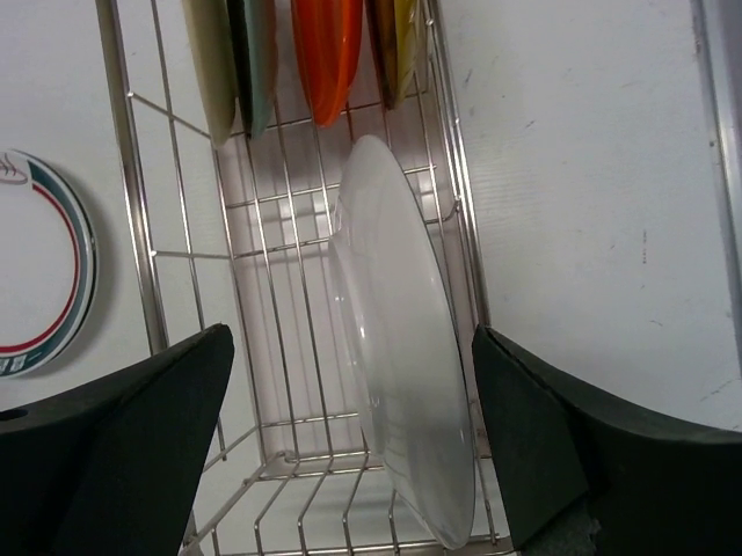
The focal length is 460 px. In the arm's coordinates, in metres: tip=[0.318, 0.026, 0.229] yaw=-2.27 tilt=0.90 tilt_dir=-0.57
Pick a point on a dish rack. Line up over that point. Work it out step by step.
Dish rack: at (230, 220)
Spot straight below the gripper: (365, 328)
Gap right in the image ≈ -0.147 m
Gap up in the image ≈ 0.071 m
Image right, in the arm's axes = (cos(yaw), sin(yaw)) = (cos(-2.27), sin(-2.27)) = (-0.644, -0.765)
Image up, in the arm's axes = (-sin(yaw), cos(yaw)) = (0.765, -0.644)
Move = gap right * image right + gap up * image up = -0.147 * (-0.644, -0.765) + 0.071 * (0.765, -0.644) = (0.149, 0.067) m
Target = tip + move = (0.318, 0.026) + (0.149, 0.067) = (0.467, 0.093) m
Length of the move = sqrt(0.149^2 + 0.067^2) = 0.163 m
Lined up before the move (within 0.02 m)? 0.163 >= 0.02, so no
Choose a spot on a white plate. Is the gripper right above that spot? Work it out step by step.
White plate: at (413, 402)
Spot straight below the gripper: (365, 328)
Gap right in the image ≈ 0.019 m
Gap up in the image ≈ -0.026 m
Image right, in the arm's axes = (cos(yaw), sin(yaw)) = (cos(-2.27), sin(-2.27)) = (-0.644, -0.765)
Image up, in the arm's axes = (-sin(yaw), cos(yaw)) = (0.765, -0.644)
Move = gap right * image right + gap up * image up = 0.019 * (-0.644, -0.765) + (-0.026) * (0.765, -0.644) = (-0.032, 0.002) m
Target = tip + move = (0.318, 0.026) + (-0.032, 0.002) = (0.286, 0.028) m
Length of the move = sqrt((-0.032)^2 + 0.002^2) = 0.032 m
Lined up (within 0.02 m)? 0.032 >= 0.02, so no
